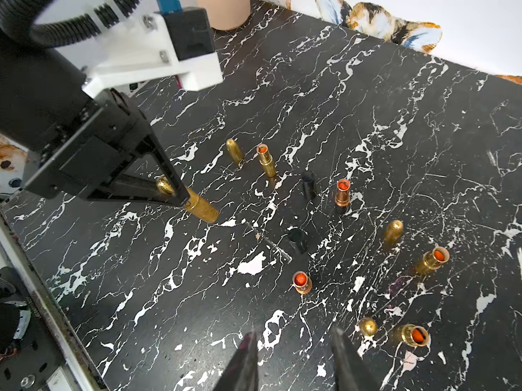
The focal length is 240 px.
left/right shift for the loose gold cap at pixel x=368, y=326: Right: 3 inches
fingertips to the standing opened gold lipstick at pixel x=411, y=334: 8 inches
remaining stroke from fingertips to the loose gold cap at pixel x=368, y=326: 5 inches
